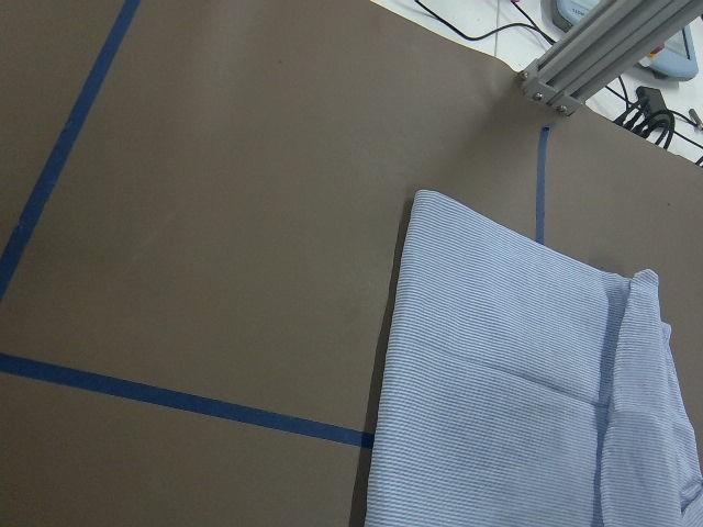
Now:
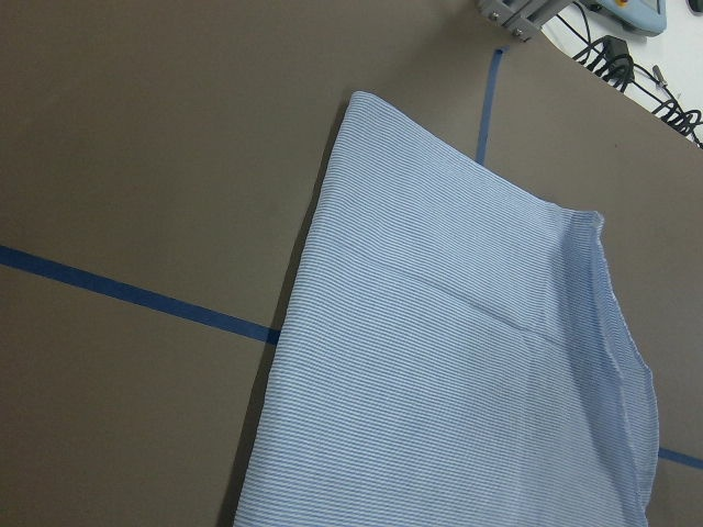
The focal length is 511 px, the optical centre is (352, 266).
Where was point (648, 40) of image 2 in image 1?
[681, 84]
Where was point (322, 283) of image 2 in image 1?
[409, 384]
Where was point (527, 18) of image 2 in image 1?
[571, 95]
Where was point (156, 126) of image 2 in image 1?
[247, 250]
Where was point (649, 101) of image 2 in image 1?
[692, 150]
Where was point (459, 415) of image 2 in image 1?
[552, 504]
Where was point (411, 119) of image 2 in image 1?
[472, 208]
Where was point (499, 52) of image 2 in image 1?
[545, 129]
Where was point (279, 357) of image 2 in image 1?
[377, 463]
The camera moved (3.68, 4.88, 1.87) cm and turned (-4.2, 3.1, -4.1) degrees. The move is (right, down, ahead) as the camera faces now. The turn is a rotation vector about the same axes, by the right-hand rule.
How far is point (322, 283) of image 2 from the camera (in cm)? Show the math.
Same point in image 1: (409, 384)
Lens distortion: small
With the camera's turn undone = (409, 384) rotated by (4.2, -3.1, 4.1) degrees = (373, 347)
Parallax in y = 347 - 283 = 64 px
Pixels from centre = 347 - 266 = 81 px
Depth = (focal length * move down - pixels from centre * move ahead) / parallax = (511 * 4.88 - 81 * 1.87) / 64 = (2493.68 - 151.47) / 64 = 2342.21 / 64 = 36.6 cm
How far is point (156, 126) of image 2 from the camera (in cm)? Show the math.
Same point in image 1: (247, 250)
Lens distortion: small
With the camera's turn undone = (247, 250) rotated by (4.2, -3.1, 4.1) degrees = (220, 203)
Parallax in y = 203 - 126 = 77 px
Pixels from centre = 203 - 266 = -63 px
Depth = (focal length * move down - pixels from centre * move ahead) / parallax = (511 * 4.88 - (-63) * 1.87) / 77 = (2493.68 - (-117.81)) / 77 = 2611.49 / 77 = 33.9 cm
